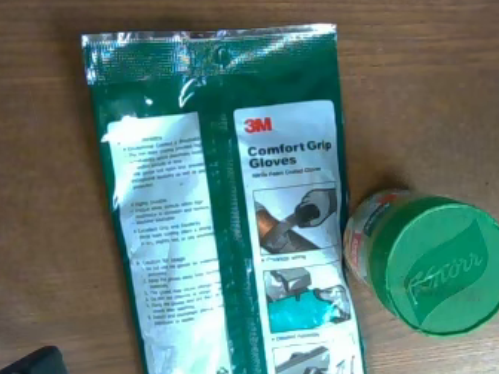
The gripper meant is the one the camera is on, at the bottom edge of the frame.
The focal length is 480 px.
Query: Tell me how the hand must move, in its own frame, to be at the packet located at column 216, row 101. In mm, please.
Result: 55 left / 3 up / 199 forward
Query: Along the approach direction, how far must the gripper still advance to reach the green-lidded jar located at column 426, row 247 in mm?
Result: 122
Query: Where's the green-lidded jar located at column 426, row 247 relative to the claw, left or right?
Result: right
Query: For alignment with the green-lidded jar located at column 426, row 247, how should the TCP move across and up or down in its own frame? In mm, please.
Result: 53 right / 46 down
